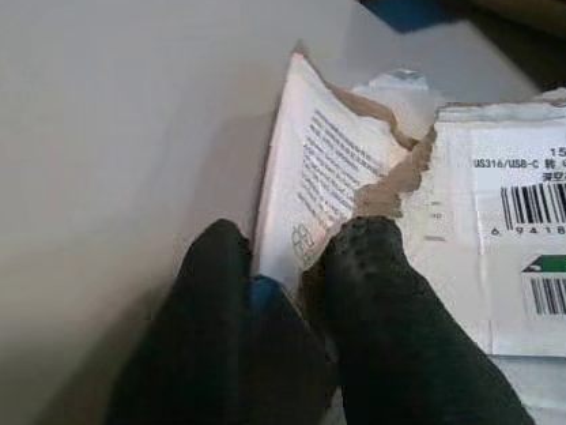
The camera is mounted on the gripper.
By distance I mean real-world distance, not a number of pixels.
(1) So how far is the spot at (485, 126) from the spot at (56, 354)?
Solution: I'd say 11.2 centimeters.
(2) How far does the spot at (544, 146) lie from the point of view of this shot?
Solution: I'd estimate 13.7 centimeters.
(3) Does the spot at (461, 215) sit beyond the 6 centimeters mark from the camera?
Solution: Yes
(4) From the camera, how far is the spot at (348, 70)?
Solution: The camera is 16.8 centimeters from the spot at (348, 70).
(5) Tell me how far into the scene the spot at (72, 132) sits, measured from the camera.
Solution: Depth: 12.7 centimeters.
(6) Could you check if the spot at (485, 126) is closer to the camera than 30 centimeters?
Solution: Yes
